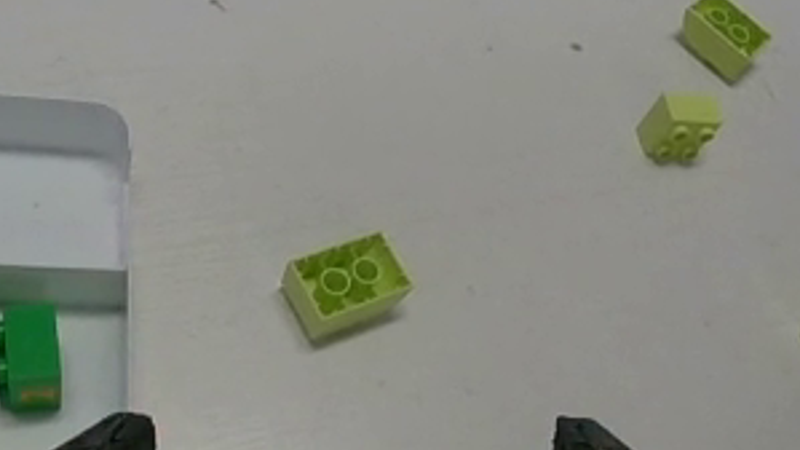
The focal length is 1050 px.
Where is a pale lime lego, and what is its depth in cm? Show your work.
Location: (718, 30)
Opposite edges: (689, 8), (750, 60)
Size in pixels = sqrt((750 - 689)^2 + (60 - 8)^2) = 80 px
Real size ≈ 4.7 cm
Depth = focal length * real size / size in pixels = 1050 * 4.7 / 80 = 61.7 cm
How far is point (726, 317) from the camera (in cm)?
54.0
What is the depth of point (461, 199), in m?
0.53
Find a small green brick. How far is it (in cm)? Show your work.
Location: (343, 285)
Opposite edges: (293, 304), (399, 267)
Size in pixels = sqrt((399 - 293)^2 + (304 - 267)^2) = 112 px
Real size ≈ 5.2 cm
Depth = focal length * real size / size in pixels = 1050 * 5.2 / 112 = 48.8 cm
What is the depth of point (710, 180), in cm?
58.4
